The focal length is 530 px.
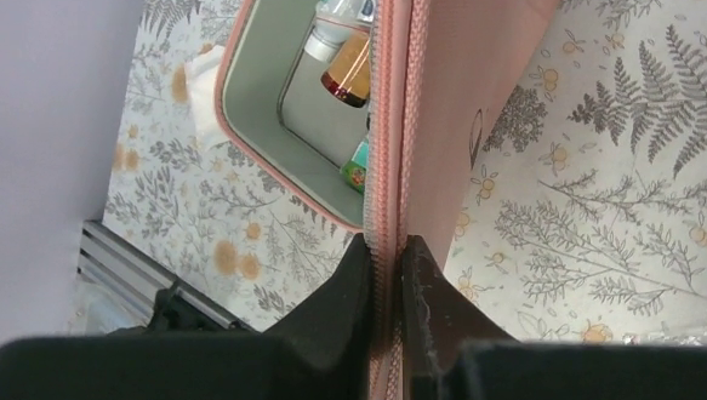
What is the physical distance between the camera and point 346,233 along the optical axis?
0.500m

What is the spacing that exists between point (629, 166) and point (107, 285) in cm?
68.0

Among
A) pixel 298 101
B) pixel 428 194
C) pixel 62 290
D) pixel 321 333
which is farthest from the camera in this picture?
pixel 62 290

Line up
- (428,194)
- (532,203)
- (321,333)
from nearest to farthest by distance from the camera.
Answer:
(321,333)
(428,194)
(532,203)

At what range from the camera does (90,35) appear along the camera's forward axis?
705mm

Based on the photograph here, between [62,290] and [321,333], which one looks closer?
[321,333]

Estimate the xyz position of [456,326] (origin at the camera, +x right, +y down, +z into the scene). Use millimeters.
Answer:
(16, 20, 83)

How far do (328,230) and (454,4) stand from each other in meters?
0.398

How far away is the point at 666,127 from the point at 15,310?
82.3cm

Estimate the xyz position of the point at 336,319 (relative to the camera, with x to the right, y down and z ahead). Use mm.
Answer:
(-3, 20, 88)

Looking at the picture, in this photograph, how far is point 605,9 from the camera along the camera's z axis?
0.356 meters

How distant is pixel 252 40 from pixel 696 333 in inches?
16.24

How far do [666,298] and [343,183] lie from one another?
0.271 meters

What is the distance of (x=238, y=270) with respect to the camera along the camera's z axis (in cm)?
59.3

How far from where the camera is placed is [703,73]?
32.1 cm

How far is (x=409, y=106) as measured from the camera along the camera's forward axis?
0.387 feet

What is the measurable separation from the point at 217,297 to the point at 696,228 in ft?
1.589

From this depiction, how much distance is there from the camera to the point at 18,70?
657 millimetres

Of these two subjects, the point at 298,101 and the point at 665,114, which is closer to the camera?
the point at 665,114

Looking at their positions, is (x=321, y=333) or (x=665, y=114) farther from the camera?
(x=665, y=114)

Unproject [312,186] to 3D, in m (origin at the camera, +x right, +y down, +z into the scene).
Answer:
(-0.034, -0.012, 0.443)

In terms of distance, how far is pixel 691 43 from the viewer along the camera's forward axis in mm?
325

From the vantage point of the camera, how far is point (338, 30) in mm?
439
